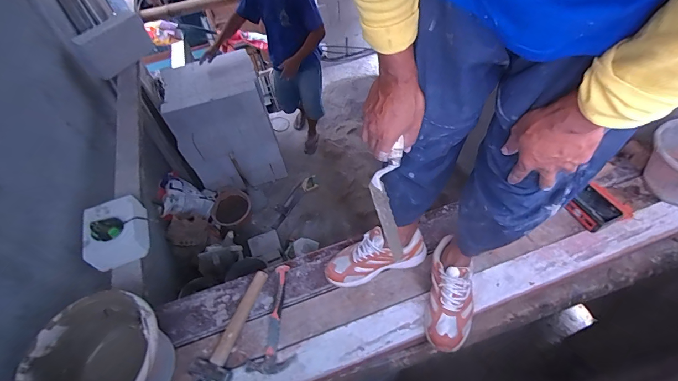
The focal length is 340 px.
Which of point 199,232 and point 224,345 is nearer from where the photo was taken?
point 224,345

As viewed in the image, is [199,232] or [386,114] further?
[199,232]

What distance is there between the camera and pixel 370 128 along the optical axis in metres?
0.546

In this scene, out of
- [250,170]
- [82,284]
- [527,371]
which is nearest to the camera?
[82,284]

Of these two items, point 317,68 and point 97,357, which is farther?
point 317,68

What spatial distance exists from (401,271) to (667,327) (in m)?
0.959

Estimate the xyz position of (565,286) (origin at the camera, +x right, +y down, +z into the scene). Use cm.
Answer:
(65.0, 27.7, 97.6)

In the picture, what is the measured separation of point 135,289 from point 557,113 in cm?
117.3

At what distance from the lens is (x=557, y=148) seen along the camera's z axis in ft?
1.458

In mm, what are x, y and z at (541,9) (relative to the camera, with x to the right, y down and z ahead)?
(200, -179, 335)

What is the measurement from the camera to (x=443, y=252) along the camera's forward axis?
85.8 cm

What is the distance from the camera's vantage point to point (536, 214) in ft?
1.997

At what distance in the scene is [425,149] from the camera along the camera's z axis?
0.591 metres

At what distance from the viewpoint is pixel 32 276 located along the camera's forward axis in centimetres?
120.6

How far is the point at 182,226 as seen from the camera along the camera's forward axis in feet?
6.575

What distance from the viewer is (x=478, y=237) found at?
73.5cm

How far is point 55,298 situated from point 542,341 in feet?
7.595

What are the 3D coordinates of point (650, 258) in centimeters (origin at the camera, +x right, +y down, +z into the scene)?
(91.7, 20.1, 99.9)

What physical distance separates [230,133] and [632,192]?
2.027 metres

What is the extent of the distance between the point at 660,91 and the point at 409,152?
0.340m

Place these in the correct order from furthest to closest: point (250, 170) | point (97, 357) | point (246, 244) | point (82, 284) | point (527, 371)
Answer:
point (250, 170), point (246, 244), point (527, 371), point (82, 284), point (97, 357)

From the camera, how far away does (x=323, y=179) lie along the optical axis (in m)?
2.542

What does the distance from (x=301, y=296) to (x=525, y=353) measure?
63.86 inches
